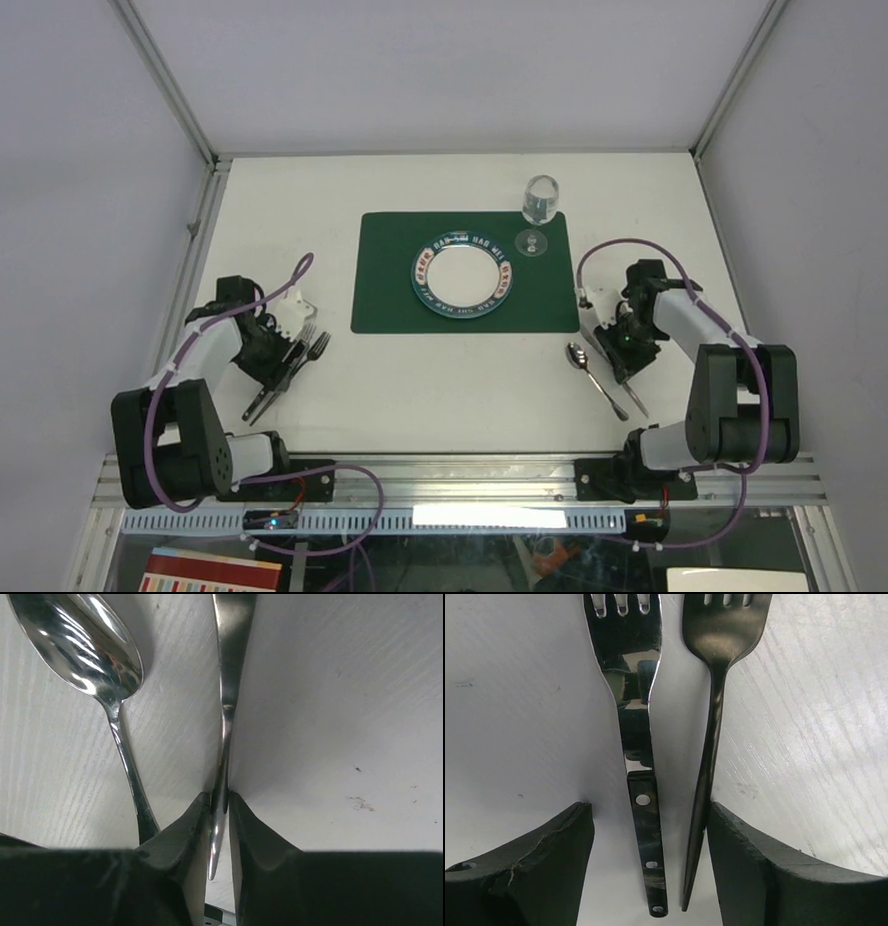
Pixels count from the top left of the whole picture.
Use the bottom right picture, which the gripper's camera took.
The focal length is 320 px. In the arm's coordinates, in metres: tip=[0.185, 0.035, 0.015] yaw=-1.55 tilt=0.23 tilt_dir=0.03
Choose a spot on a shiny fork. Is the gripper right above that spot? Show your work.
Shiny fork: at (630, 666)
Spot straight below the gripper: (648, 809)
Error right in the picture ≈ -0.006 m
Error up in the picture ≈ 0.068 m
Picture right, in the arm's axes = (cos(yaw), sin(yaw)) = (cos(-1.55), sin(-1.55)) = (0.021, -1.000)
Picture up, in the arm's axes = (-sin(yaw), cos(yaw)) = (1.000, 0.021)
Move = error right × picture right + error up × picture up = -0.006 × (0.021, -1.000) + 0.068 × (1.000, 0.021) = (0.068, 0.007) m
Target = tip + move = (0.185, 0.035) + (0.068, 0.007) = (0.253, 0.042) m
Distance to move = √(0.068² + 0.007²) = 0.068 m
Lined up (within 0.02 m)? 0.068 ≥ 0.02, so no
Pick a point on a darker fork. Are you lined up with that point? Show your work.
Darker fork: at (716, 681)
Spot straight below the gripper: (648, 809)
Error right in the picture ≈ 0.025 m
Error up in the picture ≈ 0.062 m
Picture right, in the arm's axes = (cos(yaw), sin(yaw)) = (cos(-1.55), sin(-1.55)) = (0.021, -1.000)
Picture up, in the arm's axes = (-sin(yaw), cos(yaw)) = (1.000, 0.021)
Move = error right × picture right + error up × picture up = 0.025 × (0.021, -1.000) + 0.062 × (1.000, 0.021) = (0.063, -0.024) m
Target = tip + move = (0.185, 0.035) + (0.063, -0.024) = (0.248, 0.011) m
Distance to move = √(0.063² + (-0.024)²) = 0.067 m
Lined up (within 0.02 m)? 0.067 ≥ 0.02, so no
